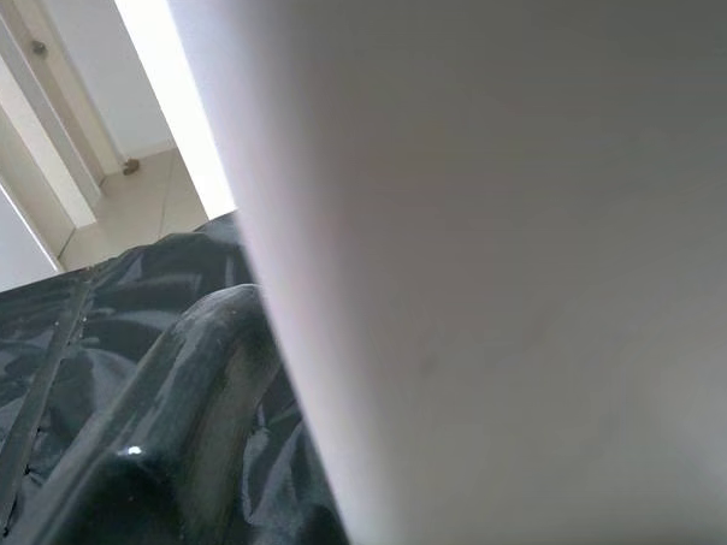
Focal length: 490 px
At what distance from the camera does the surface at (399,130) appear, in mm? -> Approx. 43 millimetres.
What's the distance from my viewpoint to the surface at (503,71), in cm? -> Approx. 4.1 centimetres.
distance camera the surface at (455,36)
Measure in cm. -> Approx. 4.2 centimetres.
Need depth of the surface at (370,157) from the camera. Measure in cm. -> Approx. 4.3 centimetres.
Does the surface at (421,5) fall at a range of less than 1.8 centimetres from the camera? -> No.
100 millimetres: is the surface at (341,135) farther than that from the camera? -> No.
